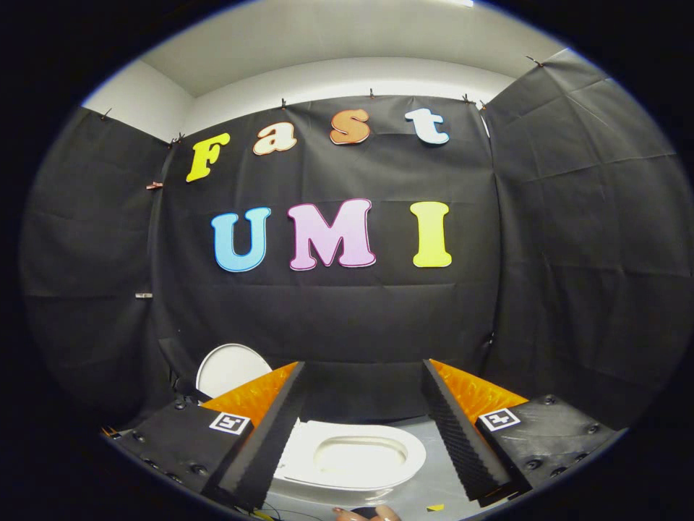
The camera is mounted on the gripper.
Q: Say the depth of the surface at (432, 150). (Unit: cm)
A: Roughly 93.8 cm from the viewpoint.
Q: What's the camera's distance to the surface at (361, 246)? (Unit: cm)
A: I'd say 92.7 cm.
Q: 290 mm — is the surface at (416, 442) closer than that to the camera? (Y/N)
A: N
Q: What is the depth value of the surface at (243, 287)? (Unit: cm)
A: 98.8 cm.
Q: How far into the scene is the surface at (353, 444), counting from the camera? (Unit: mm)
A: It's roughly 509 mm from the lens.
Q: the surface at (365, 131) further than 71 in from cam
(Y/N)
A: N
